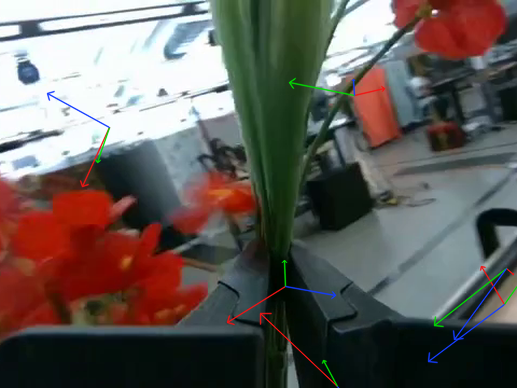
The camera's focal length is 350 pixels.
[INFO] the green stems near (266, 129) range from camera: 0.3 feet
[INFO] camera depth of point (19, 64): 10.5 feet
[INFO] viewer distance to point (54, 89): 11.3 feet
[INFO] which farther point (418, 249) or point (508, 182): Point (508, 182)
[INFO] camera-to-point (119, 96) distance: 12.6 feet
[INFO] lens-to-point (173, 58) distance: 13.4 feet
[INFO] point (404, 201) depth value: 12.0 feet
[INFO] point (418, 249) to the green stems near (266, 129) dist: 9.1 feet
